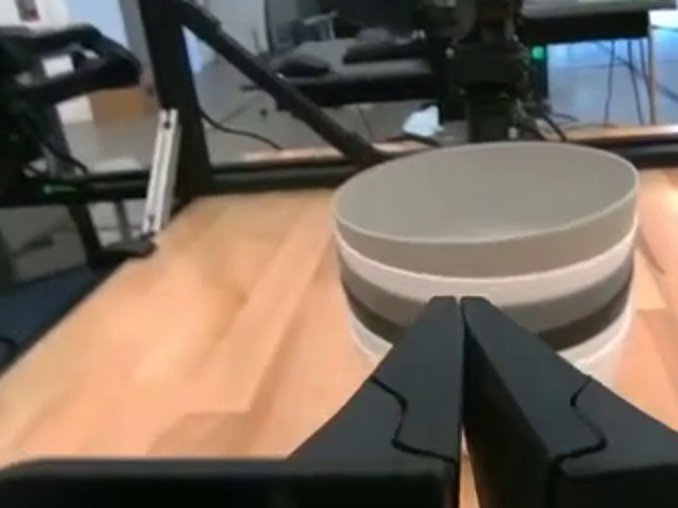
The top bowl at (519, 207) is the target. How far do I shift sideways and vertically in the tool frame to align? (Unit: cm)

Right by 5.8 centimetres; down by 8.4 centimetres

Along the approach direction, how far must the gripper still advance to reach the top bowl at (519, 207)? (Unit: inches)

11.1 inches

